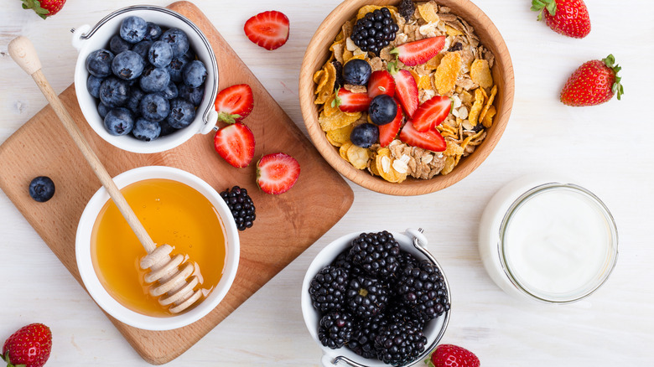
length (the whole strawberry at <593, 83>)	4 cm
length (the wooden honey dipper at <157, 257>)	16 cm
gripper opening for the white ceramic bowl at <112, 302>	8 cm
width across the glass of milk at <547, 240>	7 cm
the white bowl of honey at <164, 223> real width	9 cm
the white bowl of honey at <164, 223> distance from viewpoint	41 cm
